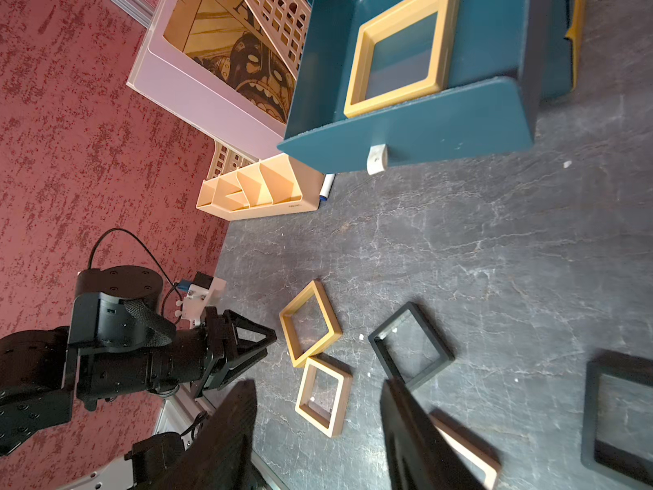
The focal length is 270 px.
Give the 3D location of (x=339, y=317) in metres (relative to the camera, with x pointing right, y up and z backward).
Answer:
(0.019, -0.099, -0.407)

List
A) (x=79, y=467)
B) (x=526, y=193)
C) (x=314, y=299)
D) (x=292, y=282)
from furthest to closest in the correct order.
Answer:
(x=79, y=467) > (x=292, y=282) > (x=314, y=299) > (x=526, y=193)

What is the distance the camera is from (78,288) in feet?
0.768

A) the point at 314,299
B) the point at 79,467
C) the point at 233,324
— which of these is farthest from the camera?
the point at 79,467

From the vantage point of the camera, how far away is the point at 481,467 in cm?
24.7

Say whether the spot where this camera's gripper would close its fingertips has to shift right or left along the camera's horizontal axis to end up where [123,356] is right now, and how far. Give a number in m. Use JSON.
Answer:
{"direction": "left", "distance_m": 0.202}

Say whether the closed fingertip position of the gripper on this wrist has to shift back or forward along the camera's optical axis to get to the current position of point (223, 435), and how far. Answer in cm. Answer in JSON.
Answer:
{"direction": "back", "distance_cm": 2.8}

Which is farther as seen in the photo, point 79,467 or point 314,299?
point 79,467

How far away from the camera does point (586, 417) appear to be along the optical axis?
0.715ft

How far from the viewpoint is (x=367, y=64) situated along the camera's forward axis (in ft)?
0.890

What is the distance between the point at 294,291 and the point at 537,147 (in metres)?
0.380

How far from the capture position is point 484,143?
0.178 m

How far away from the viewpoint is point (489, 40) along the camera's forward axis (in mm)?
205

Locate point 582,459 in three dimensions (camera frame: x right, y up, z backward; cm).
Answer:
(18.8, -14.7, -21.3)

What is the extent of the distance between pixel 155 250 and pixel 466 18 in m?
0.702

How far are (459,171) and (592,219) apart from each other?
0.134 m

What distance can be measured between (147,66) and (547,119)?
1.576ft

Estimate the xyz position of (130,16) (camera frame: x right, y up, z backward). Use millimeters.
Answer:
(-440, 476, -583)

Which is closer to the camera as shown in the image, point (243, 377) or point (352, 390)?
point (352, 390)

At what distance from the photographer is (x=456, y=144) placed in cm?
18.6

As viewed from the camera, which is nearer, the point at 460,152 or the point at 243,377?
the point at 460,152

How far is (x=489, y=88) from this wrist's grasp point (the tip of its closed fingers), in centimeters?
15.1

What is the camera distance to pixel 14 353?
226 millimetres

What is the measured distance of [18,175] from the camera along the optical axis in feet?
1.542

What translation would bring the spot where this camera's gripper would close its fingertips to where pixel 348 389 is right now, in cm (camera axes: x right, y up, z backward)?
(3.2, -12.7, -26.7)

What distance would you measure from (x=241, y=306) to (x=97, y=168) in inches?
16.16

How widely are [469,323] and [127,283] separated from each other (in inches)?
13.70
